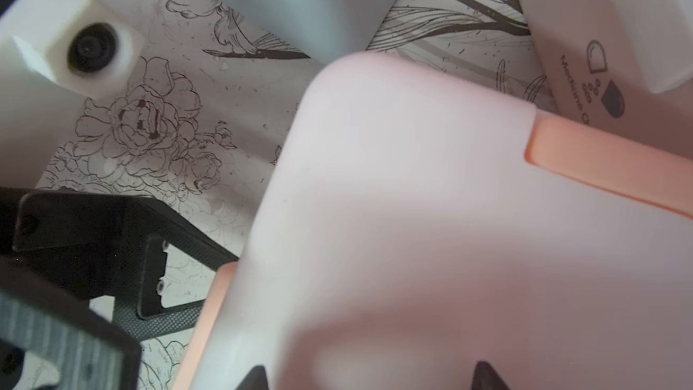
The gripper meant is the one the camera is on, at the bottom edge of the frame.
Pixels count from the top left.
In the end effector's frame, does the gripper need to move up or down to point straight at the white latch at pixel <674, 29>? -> Up.
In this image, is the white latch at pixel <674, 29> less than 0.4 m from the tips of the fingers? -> Yes.
